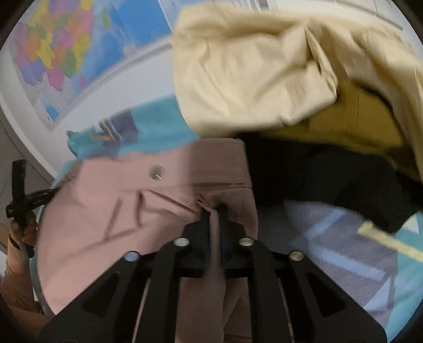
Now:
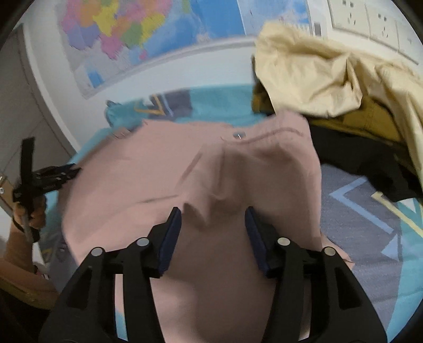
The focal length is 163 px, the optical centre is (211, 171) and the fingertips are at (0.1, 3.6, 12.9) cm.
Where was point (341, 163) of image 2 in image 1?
[313, 194]
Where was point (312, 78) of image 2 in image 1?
[255, 68]
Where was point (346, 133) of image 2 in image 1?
[317, 144]
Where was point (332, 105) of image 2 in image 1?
[289, 105]
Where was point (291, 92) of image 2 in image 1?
[226, 96]
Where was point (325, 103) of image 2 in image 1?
[277, 103]
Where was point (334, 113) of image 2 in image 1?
[292, 117]
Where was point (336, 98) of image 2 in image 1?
[295, 91]
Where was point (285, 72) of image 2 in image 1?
[218, 68]
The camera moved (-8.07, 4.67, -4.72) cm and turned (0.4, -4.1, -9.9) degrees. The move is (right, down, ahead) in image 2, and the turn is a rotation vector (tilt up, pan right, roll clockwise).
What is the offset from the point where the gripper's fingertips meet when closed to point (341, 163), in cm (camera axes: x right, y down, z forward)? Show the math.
Same point in image 1: (313, 194)
Lens distortion: too large to triangulate
Depth ≈ 16.7 cm
Right of the camera ≈ 17.7 cm
Down from the camera ≈ -1.0 cm
Offset = (right, down, depth) − fingertips = (17.7, -1.0, 16.7) − (0.1, 3.6, 12.9) = (17.6, -4.6, 3.8) cm
If I closed now, would that point be between the fingertips? no
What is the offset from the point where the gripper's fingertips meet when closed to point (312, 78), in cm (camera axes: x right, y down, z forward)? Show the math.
Same point in image 1: (255, 68)
Lens distortion: too large to triangulate
Depth ≈ 17.8 cm
Right of the camera ≈ 15.1 cm
Down from the camera ≈ -13.9 cm
Offset = (right, down, depth) − fingertips = (15.1, -13.9, 17.8) − (0.1, 3.6, 12.9) = (15.0, -17.5, 4.9) cm
If I closed now, would that point be between the fingertips? no
